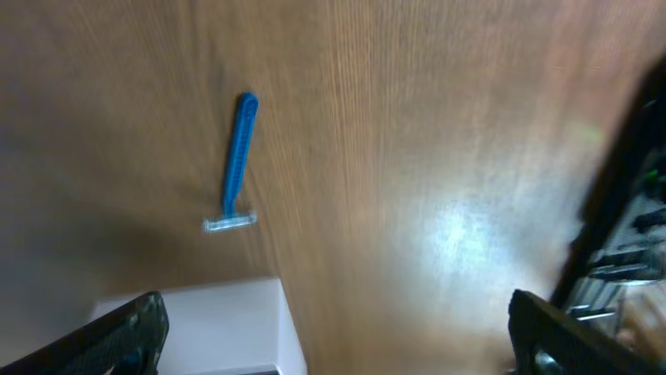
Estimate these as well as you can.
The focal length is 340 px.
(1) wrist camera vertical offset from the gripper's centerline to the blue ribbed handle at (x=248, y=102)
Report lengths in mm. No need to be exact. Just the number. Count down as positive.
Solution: -28
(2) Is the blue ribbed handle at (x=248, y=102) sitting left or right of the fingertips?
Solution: left
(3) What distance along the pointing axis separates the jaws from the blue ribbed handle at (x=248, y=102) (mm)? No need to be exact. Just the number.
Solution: 159
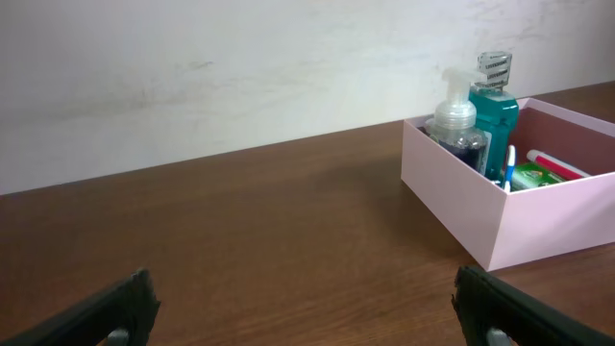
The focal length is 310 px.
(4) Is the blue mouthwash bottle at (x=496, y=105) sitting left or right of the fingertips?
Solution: right
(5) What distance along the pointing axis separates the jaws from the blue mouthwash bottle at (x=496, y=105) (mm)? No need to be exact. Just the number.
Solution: 264
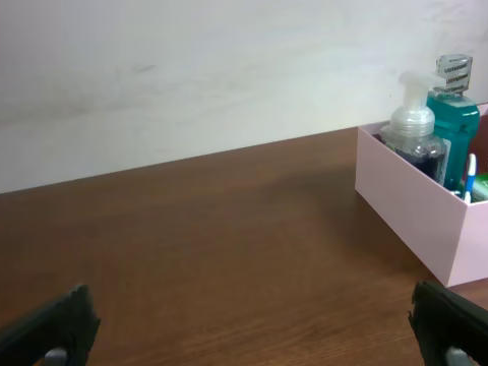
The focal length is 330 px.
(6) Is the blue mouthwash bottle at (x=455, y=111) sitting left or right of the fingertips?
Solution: right
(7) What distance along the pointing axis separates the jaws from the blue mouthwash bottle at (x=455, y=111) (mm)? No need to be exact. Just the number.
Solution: 263
